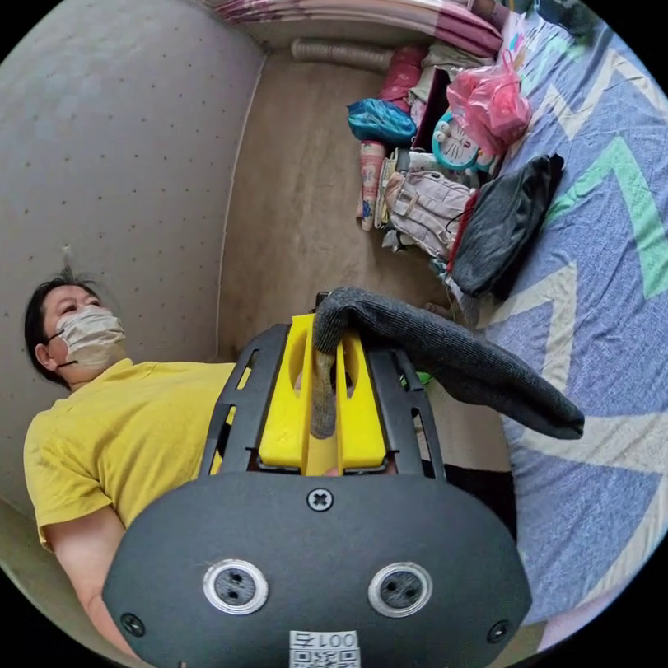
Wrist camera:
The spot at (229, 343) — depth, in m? About 2.97 m.
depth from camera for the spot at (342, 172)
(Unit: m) About 1.62 m.
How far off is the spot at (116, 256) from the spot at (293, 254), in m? About 1.53 m.
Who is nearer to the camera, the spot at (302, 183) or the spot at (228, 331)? The spot at (302, 183).
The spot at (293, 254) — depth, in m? About 2.11 m.
